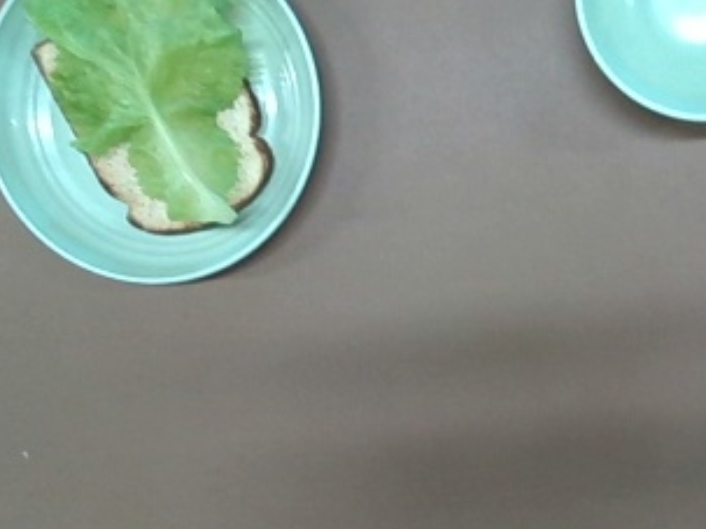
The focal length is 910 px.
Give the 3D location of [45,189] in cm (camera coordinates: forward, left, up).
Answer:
(55.5, 17.6, 4.3)

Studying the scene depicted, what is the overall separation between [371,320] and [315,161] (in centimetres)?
9.8

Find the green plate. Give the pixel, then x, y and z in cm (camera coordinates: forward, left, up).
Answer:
[290, 178], at (52.7, 3.4, 4.9)

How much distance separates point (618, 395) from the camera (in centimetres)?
50.8

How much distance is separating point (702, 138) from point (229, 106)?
267mm

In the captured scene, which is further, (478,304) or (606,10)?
(478,304)

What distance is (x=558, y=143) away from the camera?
0.503m

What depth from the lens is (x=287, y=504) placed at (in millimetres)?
559

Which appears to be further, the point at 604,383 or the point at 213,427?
the point at 213,427

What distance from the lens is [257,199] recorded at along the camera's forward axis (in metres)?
0.538

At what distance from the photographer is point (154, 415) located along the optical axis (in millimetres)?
572

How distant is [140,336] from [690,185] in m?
0.338

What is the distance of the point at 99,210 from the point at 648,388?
33.8 centimetres

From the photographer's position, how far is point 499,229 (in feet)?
1.690

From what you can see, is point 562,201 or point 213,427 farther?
point 213,427

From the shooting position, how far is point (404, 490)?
0.542 metres

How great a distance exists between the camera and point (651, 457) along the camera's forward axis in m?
0.507

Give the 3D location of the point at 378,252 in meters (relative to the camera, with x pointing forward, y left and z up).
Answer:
(0.532, -0.016, 0.007)
